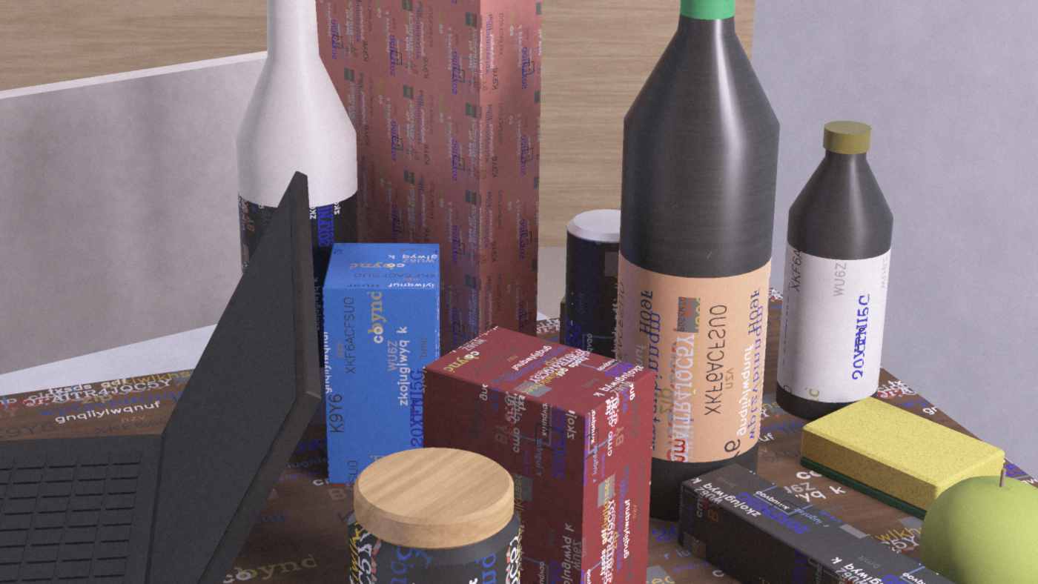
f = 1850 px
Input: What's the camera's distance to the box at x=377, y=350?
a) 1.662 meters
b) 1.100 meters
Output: b
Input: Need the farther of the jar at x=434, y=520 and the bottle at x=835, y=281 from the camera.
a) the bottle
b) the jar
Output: a
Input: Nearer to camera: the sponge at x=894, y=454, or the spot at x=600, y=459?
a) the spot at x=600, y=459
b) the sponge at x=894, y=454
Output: a
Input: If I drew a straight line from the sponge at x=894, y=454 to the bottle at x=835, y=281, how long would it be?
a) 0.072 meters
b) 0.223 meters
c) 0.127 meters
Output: c
